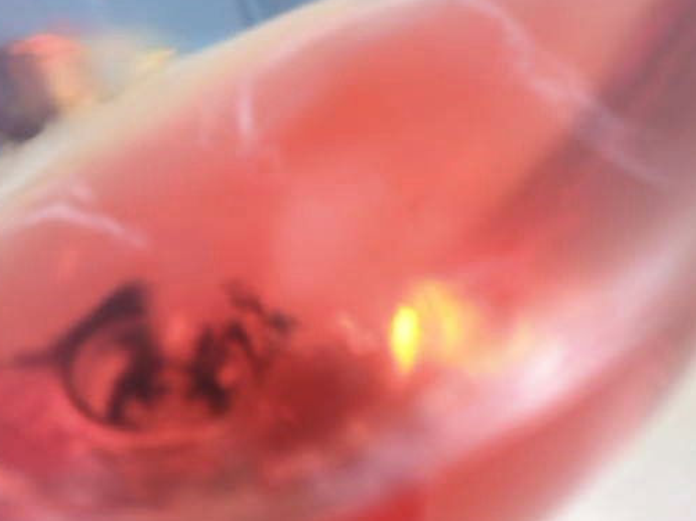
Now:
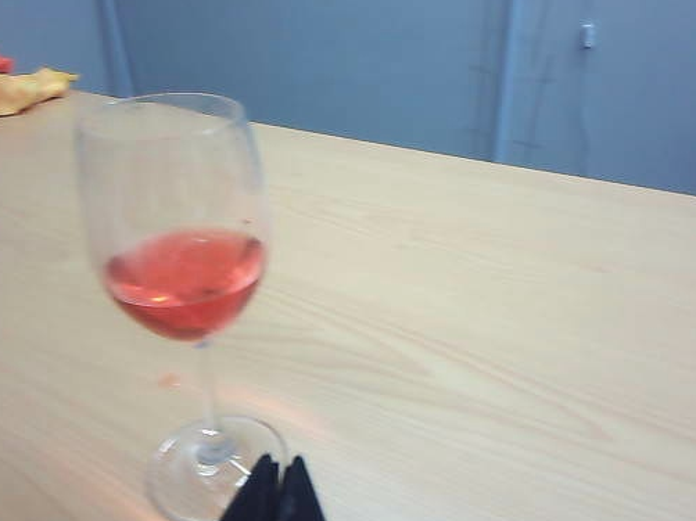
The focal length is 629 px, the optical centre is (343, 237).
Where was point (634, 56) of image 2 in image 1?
out of view
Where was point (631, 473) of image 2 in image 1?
out of view
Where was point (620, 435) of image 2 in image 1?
out of view
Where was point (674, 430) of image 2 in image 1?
out of view
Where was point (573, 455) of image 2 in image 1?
out of view
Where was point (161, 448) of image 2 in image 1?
out of view
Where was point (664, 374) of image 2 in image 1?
out of view
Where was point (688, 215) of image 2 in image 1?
out of view
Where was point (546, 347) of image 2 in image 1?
out of view
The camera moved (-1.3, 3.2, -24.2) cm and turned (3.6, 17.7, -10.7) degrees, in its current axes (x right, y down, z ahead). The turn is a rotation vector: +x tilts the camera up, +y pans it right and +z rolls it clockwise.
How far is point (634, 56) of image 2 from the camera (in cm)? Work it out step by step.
Same point in image 1: out of view, so can't triangulate
Depth by eye: about 171.4 cm
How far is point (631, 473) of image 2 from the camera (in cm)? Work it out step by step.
Same point in image 1: out of view, so can't triangulate
Depth by eye: about 34.8 cm
